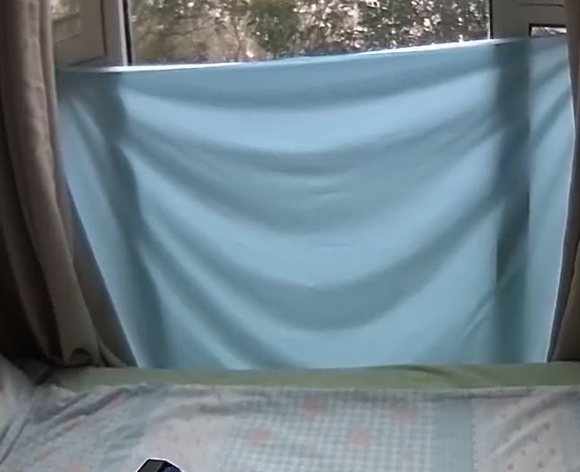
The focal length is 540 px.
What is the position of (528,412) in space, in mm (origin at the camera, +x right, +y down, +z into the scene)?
(399, 297, 826)

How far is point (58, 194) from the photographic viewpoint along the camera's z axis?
114.4 centimetres

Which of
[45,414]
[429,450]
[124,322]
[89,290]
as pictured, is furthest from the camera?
[124,322]

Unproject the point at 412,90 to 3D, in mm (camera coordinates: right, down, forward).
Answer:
(244, -308, 1094)

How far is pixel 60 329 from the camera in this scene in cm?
119.2

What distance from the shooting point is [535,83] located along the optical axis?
1.02 meters

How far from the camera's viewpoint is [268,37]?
1169 millimetres

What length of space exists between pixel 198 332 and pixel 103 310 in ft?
0.86

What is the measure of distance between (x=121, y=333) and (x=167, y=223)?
349mm

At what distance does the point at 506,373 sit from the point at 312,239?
0.53 m

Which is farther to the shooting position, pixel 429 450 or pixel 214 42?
pixel 214 42

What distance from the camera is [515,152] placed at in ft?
3.51

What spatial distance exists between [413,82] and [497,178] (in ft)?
0.89

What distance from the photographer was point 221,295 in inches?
53.12

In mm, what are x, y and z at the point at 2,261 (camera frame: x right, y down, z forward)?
(-737, 36, 1244)

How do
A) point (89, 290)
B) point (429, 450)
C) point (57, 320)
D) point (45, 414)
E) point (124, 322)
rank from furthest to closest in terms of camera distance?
1. point (124, 322)
2. point (89, 290)
3. point (57, 320)
4. point (45, 414)
5. point (429, 450)

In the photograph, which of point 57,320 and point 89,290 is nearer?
point 57,320

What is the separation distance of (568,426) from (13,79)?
1262mm

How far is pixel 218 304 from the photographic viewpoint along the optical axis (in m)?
1.36

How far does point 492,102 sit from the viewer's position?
1.05 meters

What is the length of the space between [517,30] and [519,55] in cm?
5.6

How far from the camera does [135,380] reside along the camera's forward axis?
1142 mm

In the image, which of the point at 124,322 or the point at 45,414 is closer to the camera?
the point at 45,414
